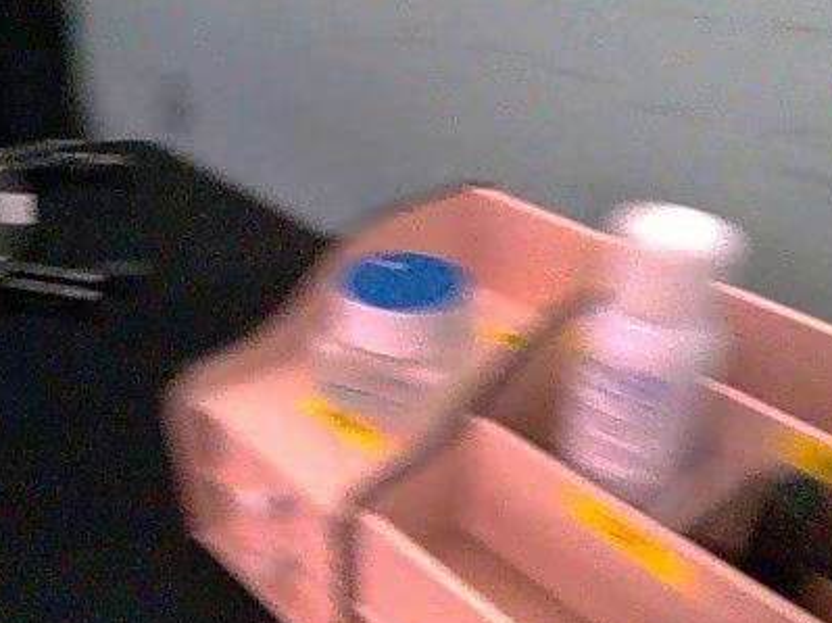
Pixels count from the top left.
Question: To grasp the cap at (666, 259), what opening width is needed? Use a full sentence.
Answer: Edge to edge, the cap at (666, 259) spans 3.7 cm.

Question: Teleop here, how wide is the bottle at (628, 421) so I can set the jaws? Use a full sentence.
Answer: Width-wise, the bottle at (628, 421) comes in at 4.4 cm.

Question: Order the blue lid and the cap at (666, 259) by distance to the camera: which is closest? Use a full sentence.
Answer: Depth-wise, of the blue lid and the cap at (666, 259), the nearer is the cap.

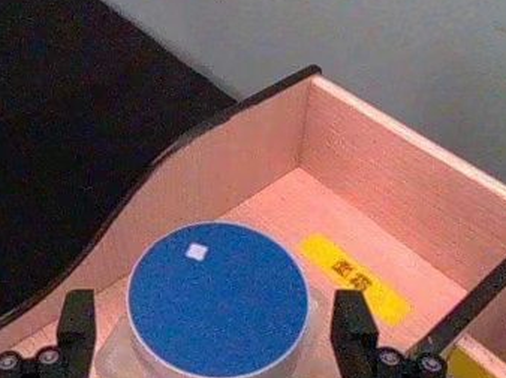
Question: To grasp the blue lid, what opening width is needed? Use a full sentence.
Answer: Edge to edge, the blue lid spans 4.6 cm.

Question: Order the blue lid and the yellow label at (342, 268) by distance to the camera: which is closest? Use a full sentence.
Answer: Depth-wise, of the blue lid and the yellow label at (342, 268), the nearer is the blue lid.

